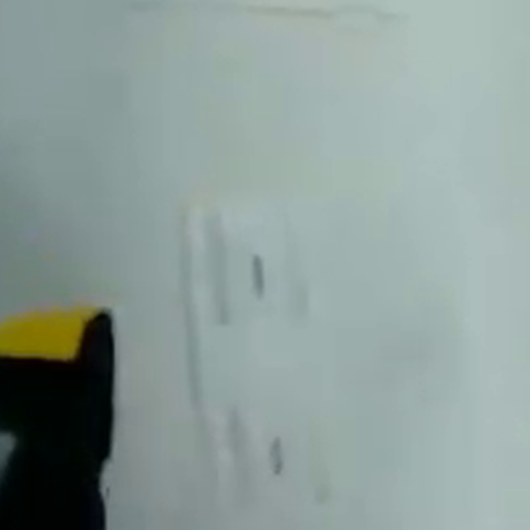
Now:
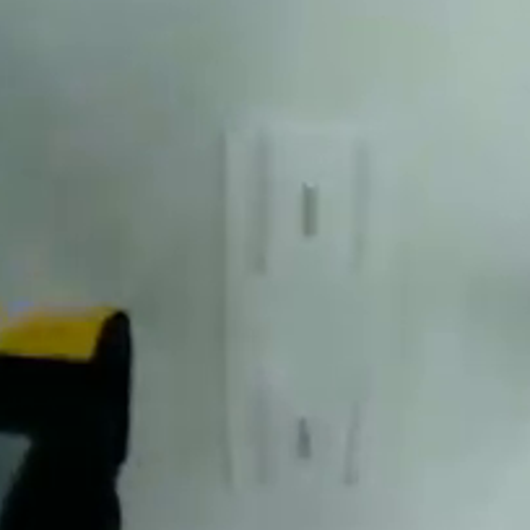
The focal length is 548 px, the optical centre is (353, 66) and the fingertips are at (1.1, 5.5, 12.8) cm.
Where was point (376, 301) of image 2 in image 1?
[318, 341]
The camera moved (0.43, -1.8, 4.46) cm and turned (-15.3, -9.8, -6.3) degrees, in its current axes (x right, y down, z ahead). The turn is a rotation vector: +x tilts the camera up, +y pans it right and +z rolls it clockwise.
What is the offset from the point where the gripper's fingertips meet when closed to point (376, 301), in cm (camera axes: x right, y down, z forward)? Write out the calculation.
In image 1: (318, 341)
Lens distortion: too large to triangulate
Depth by eye: about 12.6 cm
Right of the camera: about 0.5 cm
Down from the camera: about 5.8 cm
From the fingertips = (right, down, depth) - fingertips = (0.5, 5.8, 12.6) - (1.1, 5.5, 12.8) = (-0.6, 0.3, -0.2) cm
Would the fingertips close on that exact spot? yes
